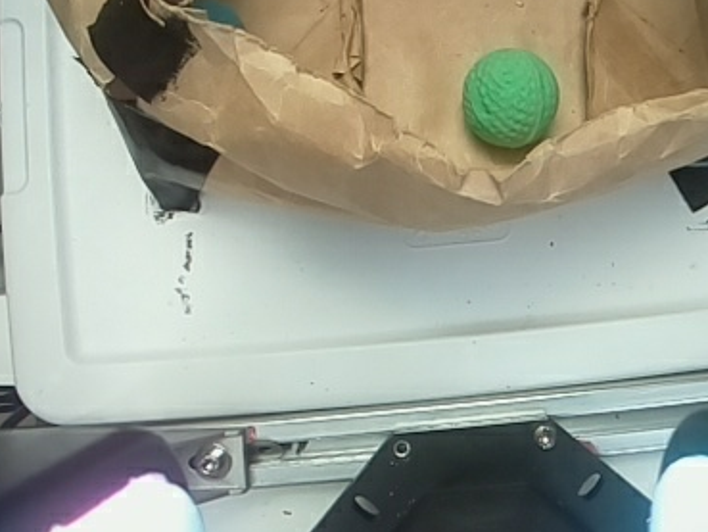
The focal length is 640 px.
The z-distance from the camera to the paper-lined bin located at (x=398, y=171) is 15.8 cm.
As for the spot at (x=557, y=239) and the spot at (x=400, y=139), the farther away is the spot at (x=557, y=239).
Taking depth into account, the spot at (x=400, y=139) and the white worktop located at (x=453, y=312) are 13.8 cm apart.
